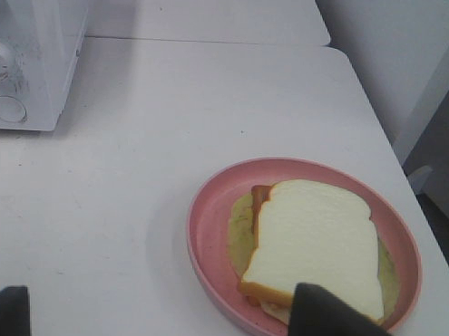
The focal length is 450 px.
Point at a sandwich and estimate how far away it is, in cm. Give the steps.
Location: (315, 244)
Edge pixels: (253, 252), (378, 250)
Apparent size = √((378 - 253)² + (252 - 250)²) = 125 px
True size ≈ 10.6 cm
Depth = focal length · true size / apparent size = 450 · 10.6 / 125 = 38.2 cm
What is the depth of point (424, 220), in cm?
46.9
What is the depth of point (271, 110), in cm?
58.8
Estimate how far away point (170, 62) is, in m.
0.659
